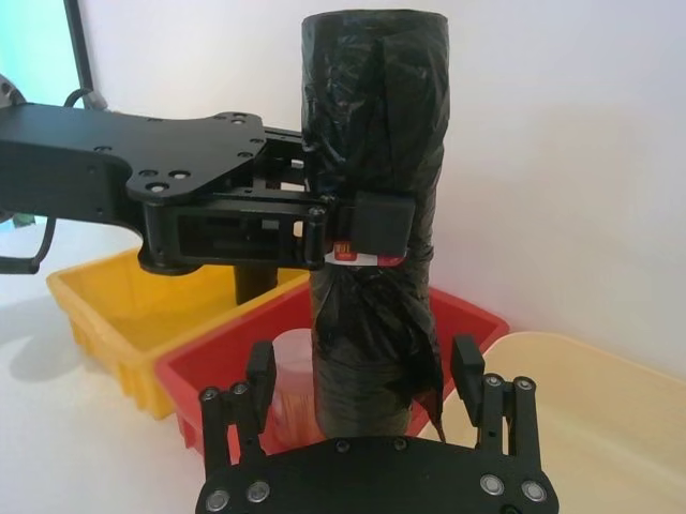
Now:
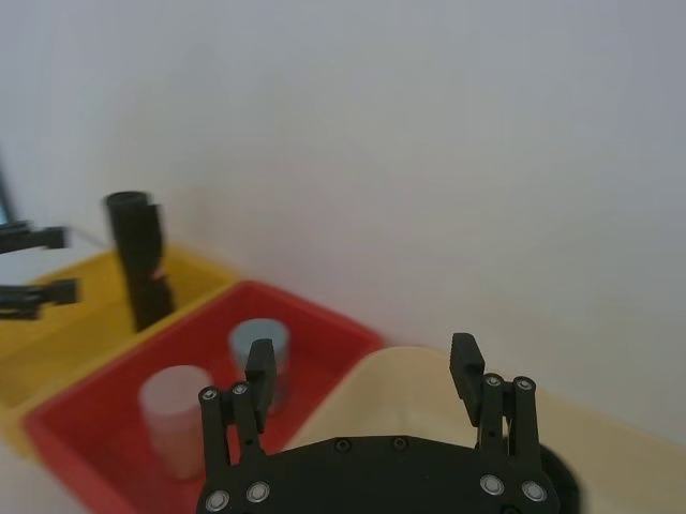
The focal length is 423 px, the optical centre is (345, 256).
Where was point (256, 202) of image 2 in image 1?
hidden
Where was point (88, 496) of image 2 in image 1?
hidden
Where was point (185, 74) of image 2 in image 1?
hidden
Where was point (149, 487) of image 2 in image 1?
hidden
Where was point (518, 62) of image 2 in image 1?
out of view
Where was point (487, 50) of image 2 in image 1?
out of view
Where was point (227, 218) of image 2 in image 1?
hidden
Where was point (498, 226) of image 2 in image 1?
out of view
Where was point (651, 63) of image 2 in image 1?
out of view
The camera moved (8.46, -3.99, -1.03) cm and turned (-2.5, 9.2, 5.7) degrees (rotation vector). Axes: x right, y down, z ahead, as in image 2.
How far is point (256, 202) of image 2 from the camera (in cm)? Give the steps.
Match in image 1: hidden, so can't triangulate
Depth by eye ≈ 41.8 cm
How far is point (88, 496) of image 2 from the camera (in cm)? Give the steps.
Match in image 1: hidden, so can't triangulate
Depth by eye ≈ 27.3 cm
